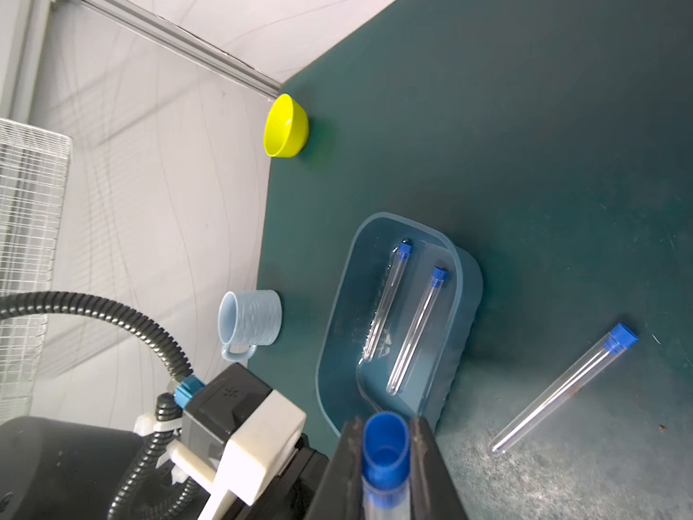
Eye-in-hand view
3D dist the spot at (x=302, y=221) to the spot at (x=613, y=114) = 49.0 cm
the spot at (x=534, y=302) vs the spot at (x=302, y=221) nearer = the spot at (x=534, y=302)
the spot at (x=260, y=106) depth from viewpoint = 77.1 cm
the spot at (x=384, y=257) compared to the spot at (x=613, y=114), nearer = the spot at (x=613, y=114)
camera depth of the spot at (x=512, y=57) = 32.6 cm
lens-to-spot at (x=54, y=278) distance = 57.5 cm
